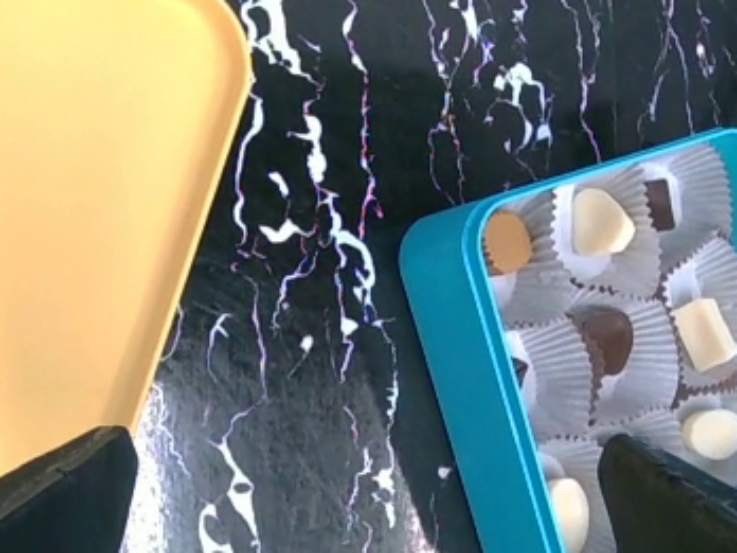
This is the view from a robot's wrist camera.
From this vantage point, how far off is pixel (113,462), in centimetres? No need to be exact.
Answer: ~14 cm.
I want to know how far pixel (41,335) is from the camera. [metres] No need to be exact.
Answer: ~0.30 m.
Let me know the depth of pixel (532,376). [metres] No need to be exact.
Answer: ~0.38 m.
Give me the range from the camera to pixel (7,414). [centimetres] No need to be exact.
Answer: ~29 cm.
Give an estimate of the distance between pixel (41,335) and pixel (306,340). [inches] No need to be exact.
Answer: ~4 in.
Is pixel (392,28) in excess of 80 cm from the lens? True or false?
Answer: False.
